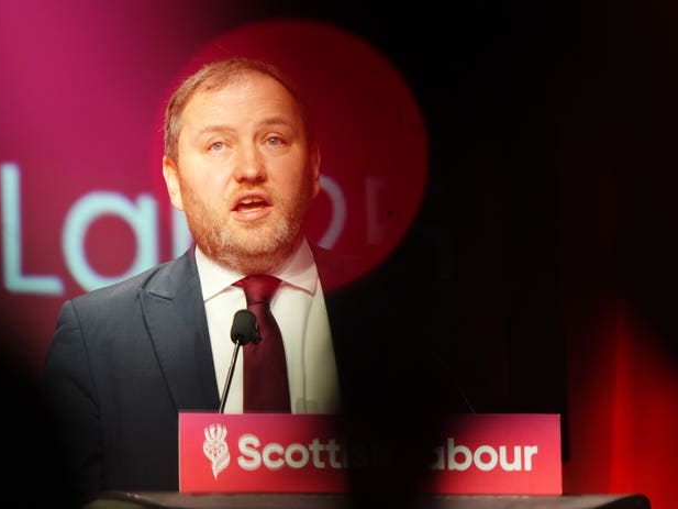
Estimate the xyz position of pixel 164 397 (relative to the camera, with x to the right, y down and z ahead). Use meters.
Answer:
(-0.57, 0.46, 6.28)

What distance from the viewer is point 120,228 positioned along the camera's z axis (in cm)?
650

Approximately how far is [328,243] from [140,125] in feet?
2.49

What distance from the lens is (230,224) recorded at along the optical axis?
21.3 feet

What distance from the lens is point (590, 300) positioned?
6.97 metres

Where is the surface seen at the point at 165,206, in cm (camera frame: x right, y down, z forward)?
(-59, -16, 653)

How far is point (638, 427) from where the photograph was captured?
22.9 ft

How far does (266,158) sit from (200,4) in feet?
2.09

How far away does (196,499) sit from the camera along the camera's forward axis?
18.6ft

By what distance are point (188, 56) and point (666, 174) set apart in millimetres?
1808

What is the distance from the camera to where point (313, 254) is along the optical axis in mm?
6660

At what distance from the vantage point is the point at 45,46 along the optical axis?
21.4 ft

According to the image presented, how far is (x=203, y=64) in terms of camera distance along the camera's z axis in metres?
6.59

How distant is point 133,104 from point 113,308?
70cm

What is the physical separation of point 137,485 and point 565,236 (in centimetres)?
182

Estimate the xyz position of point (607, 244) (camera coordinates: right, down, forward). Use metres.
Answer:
(0.97, -0.04, 7.01)

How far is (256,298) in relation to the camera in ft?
21.3

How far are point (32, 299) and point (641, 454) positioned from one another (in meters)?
2.24
